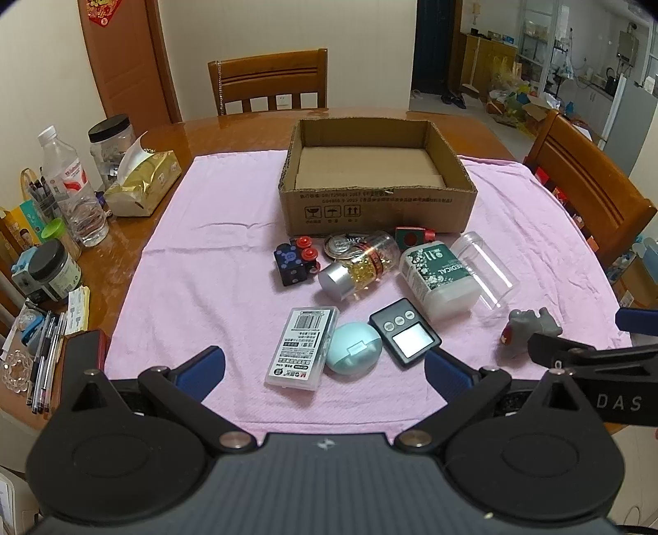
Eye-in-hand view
Which is the far one, the spot at pixel [505, 111] or the spot at pixel [388, 348]?
Answer: It would be the spot at pixel [505, 111].
i need the depth for the spot at pixel [564, 332]
Answer: The camera is 11.7 inches from the spot at pixel [564, 332].
How much distance separates the camera from the spot at pixel [81, 295]?
Answer: Close to 13.1 inches.
Would you say the spot at pixel [171, 105] lies more than 150 inches from where the camera is? Answer yes or no.
Answer: no
Of the two, the spot at pixel [520, 334] and the spot at pixel [346, 94], which one is farther back?
Answer: The spot at pixel [346, 94] is deeper.
How far would I have to move to get from the spot at pixel [346, 94] to the spot at pixel [171, 105] in a straight line?
Answer: Roughly 52.1 inches.
